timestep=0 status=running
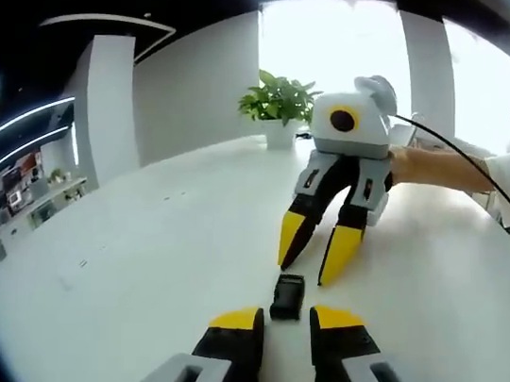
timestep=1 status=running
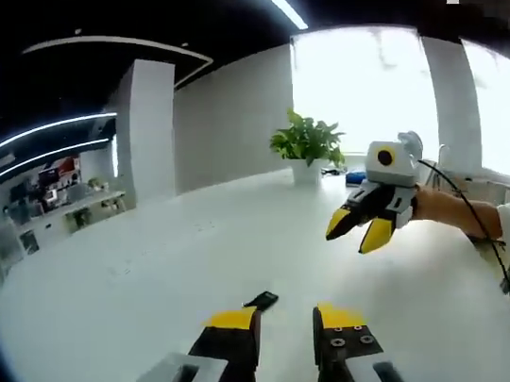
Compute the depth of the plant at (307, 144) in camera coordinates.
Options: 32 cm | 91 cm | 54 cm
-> 91 cm
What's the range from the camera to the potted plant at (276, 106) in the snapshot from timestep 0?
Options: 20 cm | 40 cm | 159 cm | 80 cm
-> 80 cm
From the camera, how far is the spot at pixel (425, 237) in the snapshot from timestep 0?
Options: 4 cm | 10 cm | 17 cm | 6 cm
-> 17 cm
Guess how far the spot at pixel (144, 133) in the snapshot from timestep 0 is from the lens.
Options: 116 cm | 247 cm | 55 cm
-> 247 cm
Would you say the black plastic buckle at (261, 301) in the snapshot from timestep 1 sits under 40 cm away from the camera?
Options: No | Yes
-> Yes
